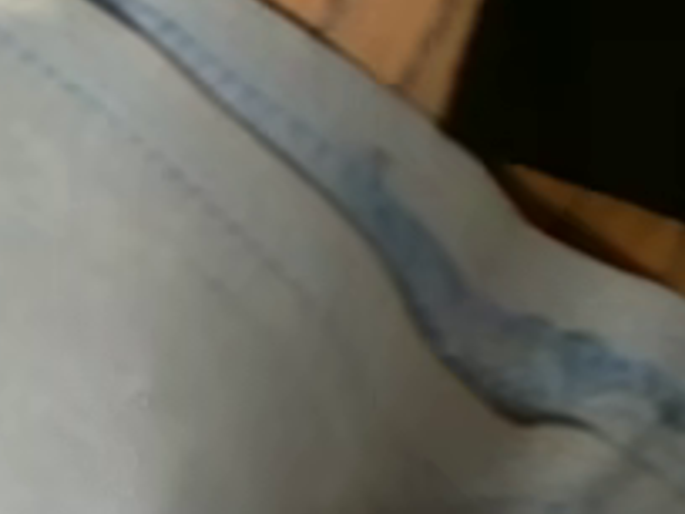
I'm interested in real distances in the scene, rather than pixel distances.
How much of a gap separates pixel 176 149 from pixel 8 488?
47 millimetres

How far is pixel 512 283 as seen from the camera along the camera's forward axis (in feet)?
0.346

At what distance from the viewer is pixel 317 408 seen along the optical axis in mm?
114

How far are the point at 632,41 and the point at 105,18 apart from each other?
0.051 m

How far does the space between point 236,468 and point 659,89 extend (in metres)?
0.058

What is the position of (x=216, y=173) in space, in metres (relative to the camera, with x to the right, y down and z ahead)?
(-0.013, -0.009, 0.111)

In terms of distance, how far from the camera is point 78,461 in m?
0.123

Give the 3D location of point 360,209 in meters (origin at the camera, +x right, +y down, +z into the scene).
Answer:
(0.002, -0.005, 0.108)

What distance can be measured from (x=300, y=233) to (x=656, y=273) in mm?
35

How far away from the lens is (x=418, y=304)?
108 millimetres

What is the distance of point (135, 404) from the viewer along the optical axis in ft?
0.393

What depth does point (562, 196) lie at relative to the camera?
0.106 m

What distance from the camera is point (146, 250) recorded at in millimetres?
115

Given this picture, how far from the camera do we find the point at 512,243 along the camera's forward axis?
105mm

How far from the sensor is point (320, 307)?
11.2cm

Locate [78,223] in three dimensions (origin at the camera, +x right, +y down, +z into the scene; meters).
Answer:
(-0.029, -0.004, 0.117)

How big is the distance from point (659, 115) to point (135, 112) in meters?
0.051
